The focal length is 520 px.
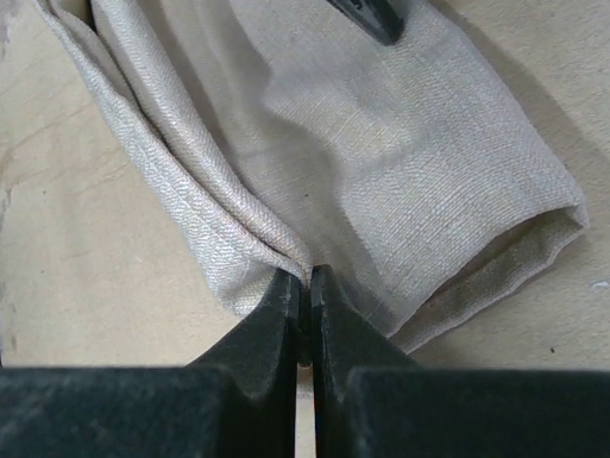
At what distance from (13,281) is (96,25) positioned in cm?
17.8

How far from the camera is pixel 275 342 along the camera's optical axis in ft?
0.294

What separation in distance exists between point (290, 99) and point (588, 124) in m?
0.090

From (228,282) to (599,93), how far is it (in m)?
0.107

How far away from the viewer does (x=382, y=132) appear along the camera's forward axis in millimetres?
152

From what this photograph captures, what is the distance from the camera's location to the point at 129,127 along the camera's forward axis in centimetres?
16.3

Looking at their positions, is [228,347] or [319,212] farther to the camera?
[319,212]

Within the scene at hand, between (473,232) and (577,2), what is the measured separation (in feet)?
0.219

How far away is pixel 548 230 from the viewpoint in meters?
0.126

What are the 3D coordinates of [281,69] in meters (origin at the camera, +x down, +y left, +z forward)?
(-0.056, 0.008, 0.181)

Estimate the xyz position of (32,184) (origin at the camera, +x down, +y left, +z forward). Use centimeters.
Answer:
(-2.5, 15.6, 29.5)

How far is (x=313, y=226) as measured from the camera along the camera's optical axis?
15.8cm

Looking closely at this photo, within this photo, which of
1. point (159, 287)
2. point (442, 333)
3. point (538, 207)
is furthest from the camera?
point (159, 287)

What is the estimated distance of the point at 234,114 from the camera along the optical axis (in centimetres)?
18.7

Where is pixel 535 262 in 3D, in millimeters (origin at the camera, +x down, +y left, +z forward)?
(8, -58, 128)

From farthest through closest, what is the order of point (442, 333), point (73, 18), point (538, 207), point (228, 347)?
point (73, 18)
point (442, 333)
point (538, 207)
point (228, 347)

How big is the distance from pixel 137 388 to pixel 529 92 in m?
0.133

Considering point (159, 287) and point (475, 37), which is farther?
point (159, 287)

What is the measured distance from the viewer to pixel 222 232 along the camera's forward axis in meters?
0.141

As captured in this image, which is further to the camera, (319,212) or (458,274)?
(319,212)

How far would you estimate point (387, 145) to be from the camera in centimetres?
14.9

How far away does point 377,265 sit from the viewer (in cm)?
14.1

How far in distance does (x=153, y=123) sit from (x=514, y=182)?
11.0cm
